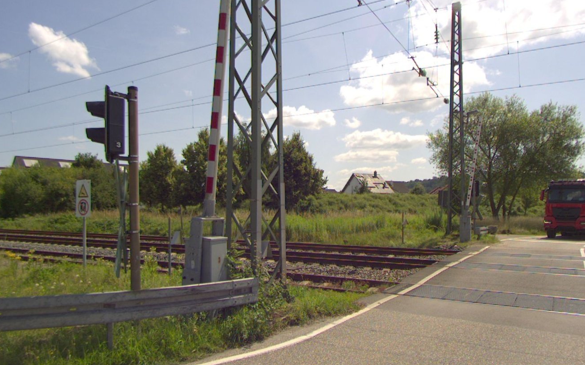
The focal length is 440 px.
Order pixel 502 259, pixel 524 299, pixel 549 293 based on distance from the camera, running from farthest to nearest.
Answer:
pixel 502 259 > pixel 549 293 > pixel 524 299

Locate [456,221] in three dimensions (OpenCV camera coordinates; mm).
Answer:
(7629, 1759, 20343)

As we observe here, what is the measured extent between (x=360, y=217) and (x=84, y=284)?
17.9 metres

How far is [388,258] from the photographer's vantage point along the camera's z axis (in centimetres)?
1479

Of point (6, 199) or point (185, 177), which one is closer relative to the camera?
point (185, 177)

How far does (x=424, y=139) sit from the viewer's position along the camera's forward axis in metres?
46.1

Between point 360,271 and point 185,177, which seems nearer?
point 360,271

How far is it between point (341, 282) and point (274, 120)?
4053mm

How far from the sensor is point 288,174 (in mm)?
46023

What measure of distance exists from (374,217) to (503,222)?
16525 millimetres

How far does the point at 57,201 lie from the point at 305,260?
4236 centimetres

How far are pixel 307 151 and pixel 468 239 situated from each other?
1156 inches

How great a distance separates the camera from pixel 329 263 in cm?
1356

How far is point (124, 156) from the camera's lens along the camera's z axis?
16.5ft

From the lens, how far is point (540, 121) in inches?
1553

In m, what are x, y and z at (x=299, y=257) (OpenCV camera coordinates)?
(0.24, 2.45, 14.75)

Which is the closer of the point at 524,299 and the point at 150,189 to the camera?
the point at 524,299

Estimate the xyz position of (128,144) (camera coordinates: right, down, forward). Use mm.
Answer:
(-1870, -415, 5040)

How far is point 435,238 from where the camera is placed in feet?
64.9

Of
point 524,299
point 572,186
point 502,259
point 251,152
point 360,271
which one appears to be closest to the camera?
point 251,152

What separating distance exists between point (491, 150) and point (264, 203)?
80.5ft

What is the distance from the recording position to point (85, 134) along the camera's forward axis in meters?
4.72

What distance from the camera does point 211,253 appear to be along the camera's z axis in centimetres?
561
